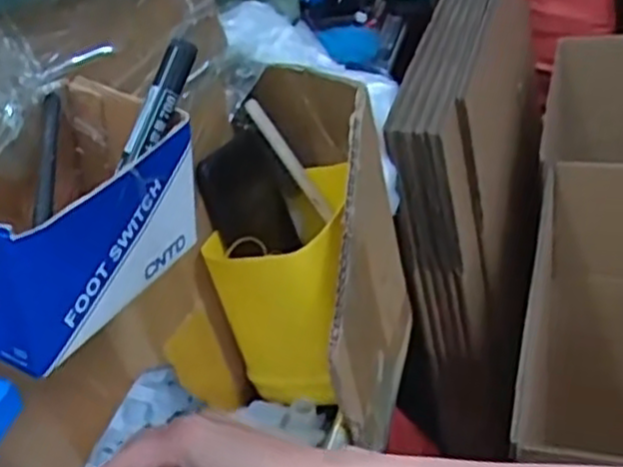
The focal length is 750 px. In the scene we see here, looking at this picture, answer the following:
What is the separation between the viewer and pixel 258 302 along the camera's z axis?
51.6cm

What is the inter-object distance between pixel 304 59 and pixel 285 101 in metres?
0.436

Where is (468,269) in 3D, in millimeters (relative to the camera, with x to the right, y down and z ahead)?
(195, 45, 959)

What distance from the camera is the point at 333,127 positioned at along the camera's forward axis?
60.1cm

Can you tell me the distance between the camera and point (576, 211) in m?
1.135

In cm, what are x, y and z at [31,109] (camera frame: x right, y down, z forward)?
(-14.0, -6.2, 36.3)

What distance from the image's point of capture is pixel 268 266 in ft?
1.643

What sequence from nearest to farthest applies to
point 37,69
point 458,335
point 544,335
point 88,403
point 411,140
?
point 37,69 → point 88,403 → point 411,140 → point 458,335 → point 544,335

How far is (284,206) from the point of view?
605mm

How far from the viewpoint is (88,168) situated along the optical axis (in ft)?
1.325

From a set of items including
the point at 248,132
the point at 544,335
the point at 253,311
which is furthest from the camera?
the point at 544,335

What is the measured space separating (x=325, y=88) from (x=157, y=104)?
257mm

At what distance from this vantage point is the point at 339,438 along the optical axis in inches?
19.76

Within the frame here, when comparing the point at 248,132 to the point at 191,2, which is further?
the point at 248,132

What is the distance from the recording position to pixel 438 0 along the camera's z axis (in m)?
1.354

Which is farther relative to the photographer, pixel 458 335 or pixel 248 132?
pixel 458 335

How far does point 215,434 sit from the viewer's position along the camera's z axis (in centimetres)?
41.2

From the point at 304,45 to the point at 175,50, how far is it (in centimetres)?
72.5

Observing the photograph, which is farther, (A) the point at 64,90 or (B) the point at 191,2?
(B) the point at 191,2

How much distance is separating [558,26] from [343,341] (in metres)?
1.572

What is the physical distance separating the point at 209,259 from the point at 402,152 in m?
0.358

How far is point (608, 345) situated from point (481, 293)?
16.89 inches

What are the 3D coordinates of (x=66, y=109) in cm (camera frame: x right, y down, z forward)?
(-12.8, -6.5, 38.3)
